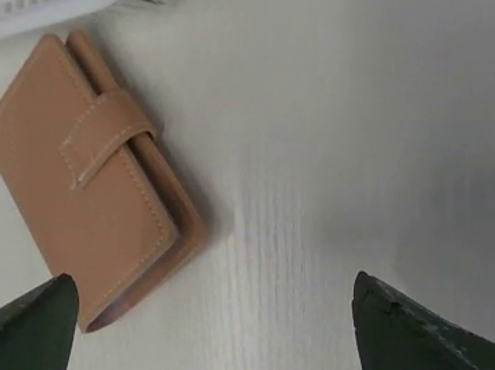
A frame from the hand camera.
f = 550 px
Query: Sweeping sideways from the photo's centre, which direction gets you to the edge without ever passing the wallet, right or left? Return JSON.
Result: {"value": "right"}
Query: Should a planner that only sees the left half of the picture be able to grasp the wallet? Return JSON.
Result: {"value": "yes"}
